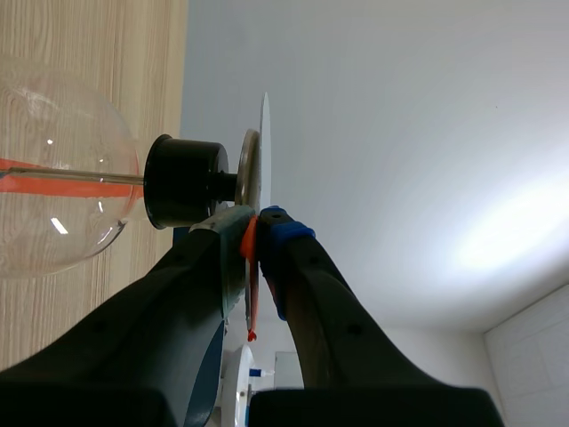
Q1. Which is nearer in depth, point (432, 338) or point (530, 401)?
(1) point (530, 401)
(2) point (432, 338)
A1. 1

Q2. quick q: point (460, 374) farther from cam than point (29, 327)?
(1) Yes
(2) No
A2. 1

Q3. Camera-to-point (361, 60) range?
(1) 2.2 feet
(2) 3.3 feet
A3. 2

Q4. is point (413, 55) further away than 2 feet from cam
(1) Yes
(2) No
A4. 1

Q5. What's the distance to point (454, 318) from the camera position?
(1) 4.0 feet
(2) 7.8 feet
A5. 2

Q6. Determine the distance from point (454, 318) to point (361, 60).
(1) 11.4 feet
(2) 3.9 feet
(3) 6.7 feet
A6. 3

Q7. Between point (413, 55) and point (29, 327), how far is it?
(1) 2.0 feet
(2) 0.7 feet
(3) 3.5 feet
(4) 1.2 feet
A7. 3

